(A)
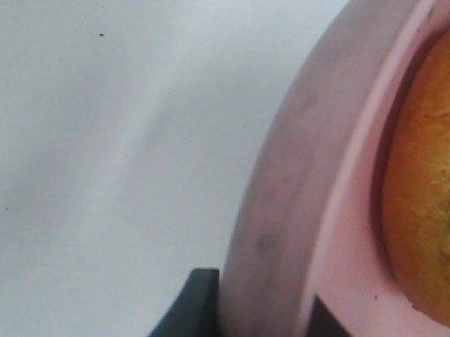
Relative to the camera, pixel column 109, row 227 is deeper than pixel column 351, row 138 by 175 millimeters.
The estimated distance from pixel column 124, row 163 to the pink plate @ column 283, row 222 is 185 millimeters.
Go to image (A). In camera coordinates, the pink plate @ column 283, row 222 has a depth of 80 millimeters.
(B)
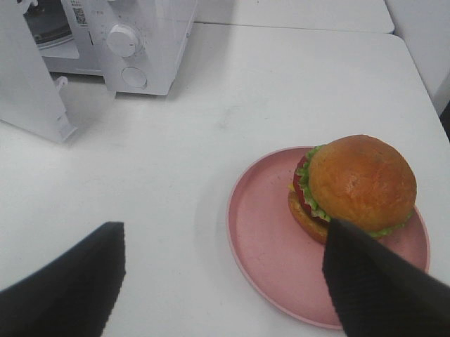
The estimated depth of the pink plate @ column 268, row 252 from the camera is 373 millimeters.
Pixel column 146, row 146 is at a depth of 478 millimeters.
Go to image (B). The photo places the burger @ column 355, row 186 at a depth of 301 millimeters.
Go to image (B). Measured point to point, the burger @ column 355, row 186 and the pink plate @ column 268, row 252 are 124 millimeters apart.
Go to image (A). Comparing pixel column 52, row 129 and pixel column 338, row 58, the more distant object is pixel column 52, row 129.
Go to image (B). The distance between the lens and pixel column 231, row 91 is 562 millimeters.
